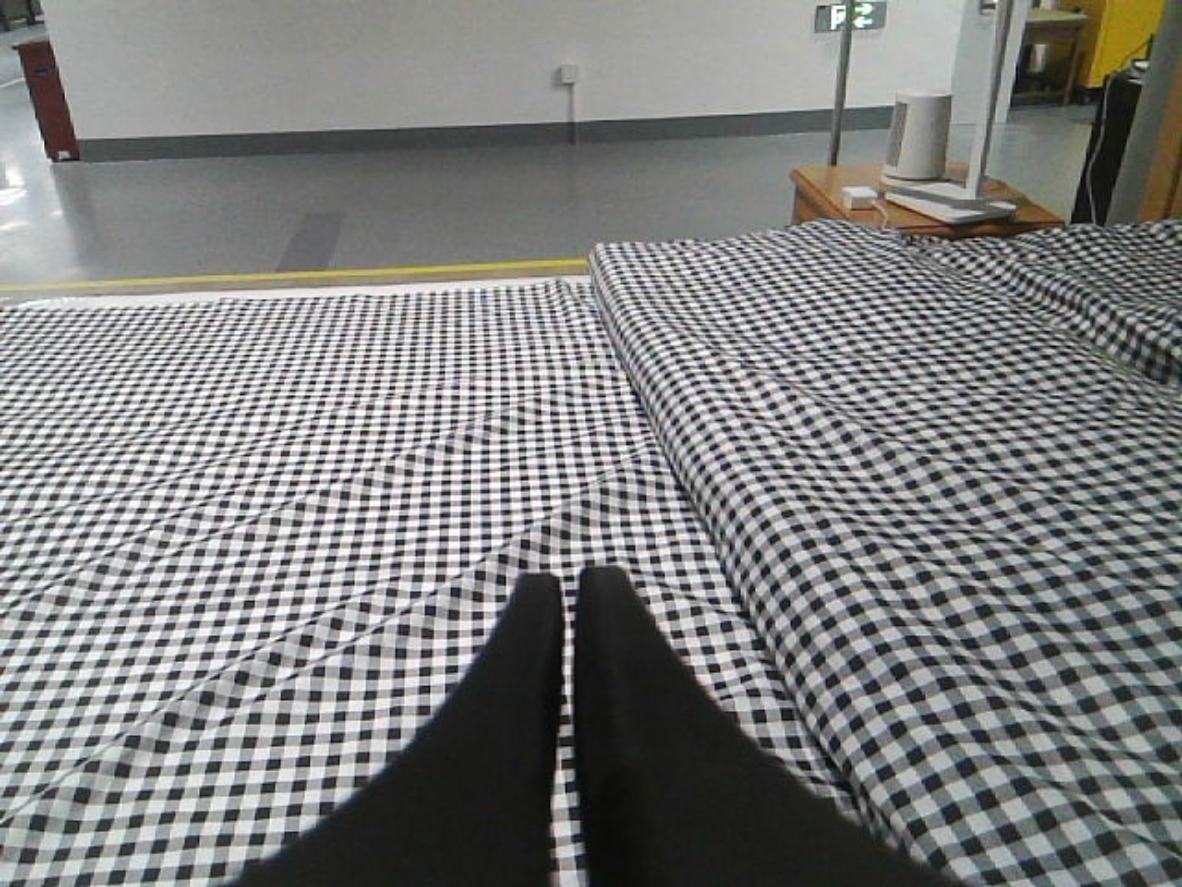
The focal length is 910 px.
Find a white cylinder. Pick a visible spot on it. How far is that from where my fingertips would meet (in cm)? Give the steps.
Where the fingertips would meet: pixel (576, 632), depth ~ 12.0 cm
White cylinder: pixel (916, 152), depth ~ 191.2 cm
Forward = object depth - fingertip depth = 191.2 - 12.0 = 179.2 cm
Right of the fingertips ~ 71.5 cm
Down from the fingertips ~ -56.1 cm
Total distance = sqrt(forward**2 + right**2 + down**2) = sqrt(179.2**2 + 71.5**2 + (-56.1)**2) = 200.9 cm
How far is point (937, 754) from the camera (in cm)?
54.7
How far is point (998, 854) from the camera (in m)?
0.495
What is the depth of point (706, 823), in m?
0.064
